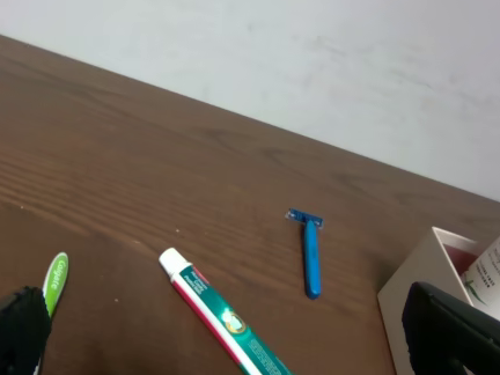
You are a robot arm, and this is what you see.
To keep away from the toothpaste tube at x=251, y=354, should the gripper head left or head right? Answer: left
Would you say the green toothbrush at x=56, y=278 or the blue razor at x=313, y=221 is farther from the gripper's fingertips? Answer: blue razor
The toothpaste tube at x=251, y=354 remains still. In the picture, must the blue razor at x=313, y=221 travel down or up to get to it? Answer: down
Imagine the robot picked up the blue razor at x=313, y=221 and placed it at the toothpaste tube at x=251, y=354. Would it have moved the object closer to the camera or farther from the camera? Answer: closer
